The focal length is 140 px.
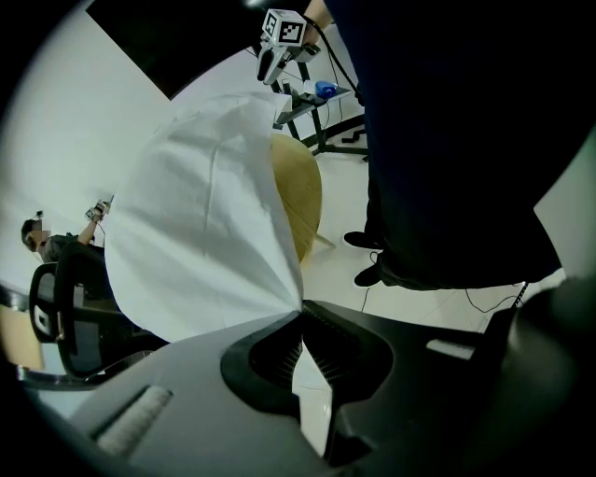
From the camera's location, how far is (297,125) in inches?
42.16

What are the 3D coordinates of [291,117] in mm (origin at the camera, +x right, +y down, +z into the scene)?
(-35, -612, 575)

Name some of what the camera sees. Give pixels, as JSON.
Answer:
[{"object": "cloth", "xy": [195, 233]}]

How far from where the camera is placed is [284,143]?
1.123 feet

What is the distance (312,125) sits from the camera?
1.110 metres

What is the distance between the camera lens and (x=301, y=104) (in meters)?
0.585

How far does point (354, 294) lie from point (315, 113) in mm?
1266

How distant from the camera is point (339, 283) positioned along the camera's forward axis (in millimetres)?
869

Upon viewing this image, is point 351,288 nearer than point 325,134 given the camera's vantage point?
Yes

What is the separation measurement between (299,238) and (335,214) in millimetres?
826

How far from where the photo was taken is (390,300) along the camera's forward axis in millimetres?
757

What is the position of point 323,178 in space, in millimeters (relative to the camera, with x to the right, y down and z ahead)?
(211, -502, 1114)

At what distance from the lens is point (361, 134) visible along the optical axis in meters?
1.160

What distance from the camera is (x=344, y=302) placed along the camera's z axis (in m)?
0.823

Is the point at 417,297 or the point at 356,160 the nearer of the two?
the point at 417,297

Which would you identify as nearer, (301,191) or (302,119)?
(301,191)

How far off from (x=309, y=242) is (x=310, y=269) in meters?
0.739

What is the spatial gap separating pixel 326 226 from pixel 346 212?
0.587 feet
